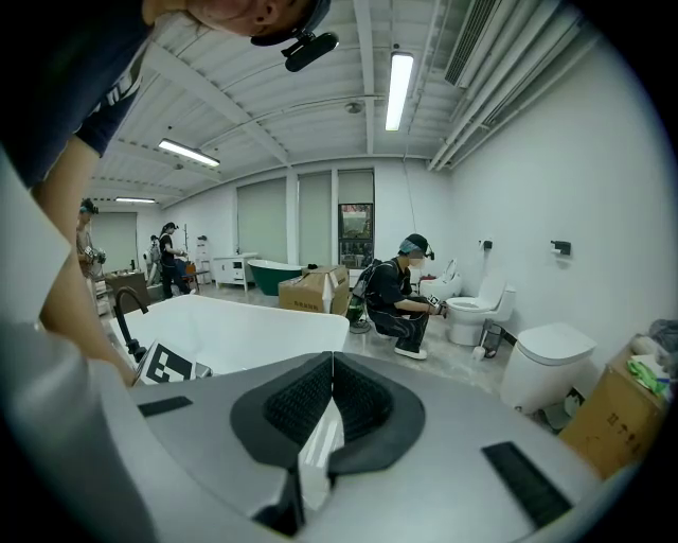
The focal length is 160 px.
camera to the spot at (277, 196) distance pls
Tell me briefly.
3.26 meters.

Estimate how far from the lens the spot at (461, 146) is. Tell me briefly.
Maybe 1.81 meters.

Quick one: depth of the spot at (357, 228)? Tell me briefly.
Estimated at 3.17 meters.

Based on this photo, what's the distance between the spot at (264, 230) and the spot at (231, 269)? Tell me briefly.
Straight line: 1.16 meters.

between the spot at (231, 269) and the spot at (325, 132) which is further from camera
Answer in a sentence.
The spot at (231, 269) is further away.

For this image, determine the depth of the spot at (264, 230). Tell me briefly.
3.46 meters or so.

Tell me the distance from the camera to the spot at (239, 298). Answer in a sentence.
I'd say 2.83 meters.

